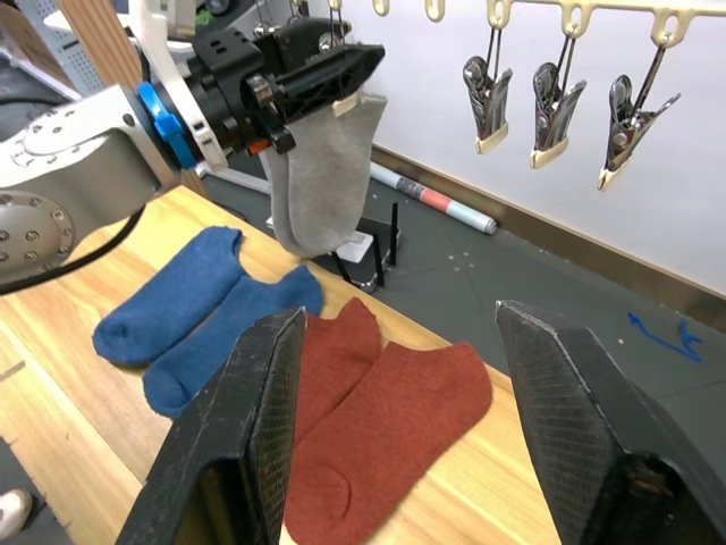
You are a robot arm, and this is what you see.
distance from camera to the light grey sock located at [322, 172]? Measure in inches. roughly 14.3 inches
Please report the distance between the lens and the spot at [36, 257]. Measure in inches. roughly 8.6 inches
Roughly how far is the spot at [41, 333] from the spot at [275, 457] in the actual scene? Measure in inches. roughly 18.8 inches
Let me know whether the spot at [399, 489] is farther from the camera than 30 inches. True or false? false
Looking at this photo, what's the depth of the spot at [95, 303]? Measure in inches. roughly 17.8 inches
the camera and the spot at [229, 330] less than 10 inches apart? True or false? false
